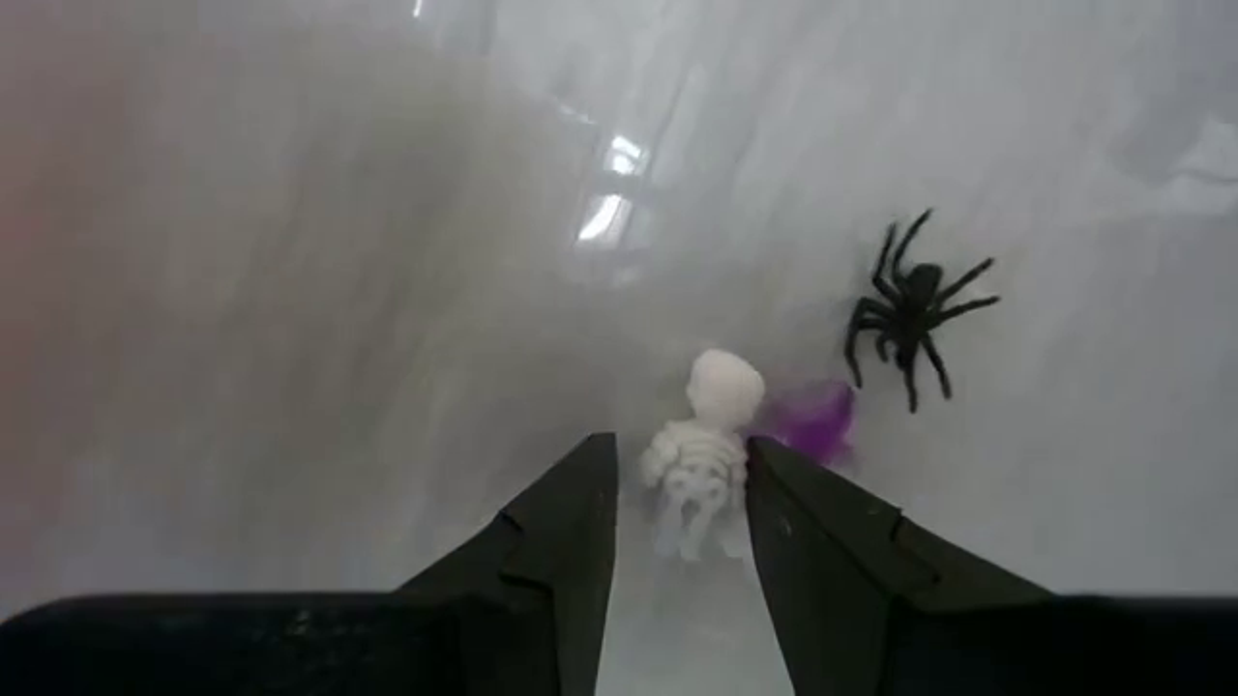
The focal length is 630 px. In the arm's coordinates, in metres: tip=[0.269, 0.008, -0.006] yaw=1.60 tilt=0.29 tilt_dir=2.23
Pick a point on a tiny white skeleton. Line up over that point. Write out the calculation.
Tiny white skeleton: at (693, 457)
Where the gripper would land: (682, 463)
Gap right in the picture: about 0.000 m
Gap up in the picture: about 0.003 m
Picture right, in the arm's axes = (cos(yaw), sin(yaw)) = (cos(1.60), sin(1.60)) = (-0.029, 1.000)
Picture up, in the arm's axes = (-sin(yaw), cos(yaw)) = (-1.000, -0.029)
Move = gap right * picture right + gap up * picture up = 0.000 * (-0.029, 1.000) + 0.003 * (-1.000, -0.029) = (-0.003, 0.000) m
Target = tip + move = (0.269, 0.008) + (-0.003, 0.000) = (0.266, 0.008) m
Length of the move = sqrt((-0.003)^2 + 0.000^2) = 0.003 m
Lined up already (within 0.02 m)? 0.003 < 0.02, so yes
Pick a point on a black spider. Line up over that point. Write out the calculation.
Black spider: at (910, 316)
Where the gripper would land: (682, 463)
Gap right in the picture: about 0.044 m
Gap up in the picture: about 0.025 m
Picture right, in the arm's axes = (cos(yaw), sin(yaw)) = (cos(1.60), sin(1.60)) = (-0.029, 1.000)
Picture up, in the arm's axes = (-sin(yaw), cos(yaw)) = (-1.000, -0.029)
Move = gap right * picture right + gap up * picture up = 0.044 * (-0.029, 1.000) + 0.025 * (-1.000, -0.029) = (-0.026, 0.043) m
Target = tip + move = (0.269, 0.008) + (-0.026, 0.043) = (0.243, 0.051) m
Length of the move = sqrt((-0.026)^2 + 0.043^2) = 0.050 m
Lined up already (within 0.02 m)? 0.050 >= 0.02, so no
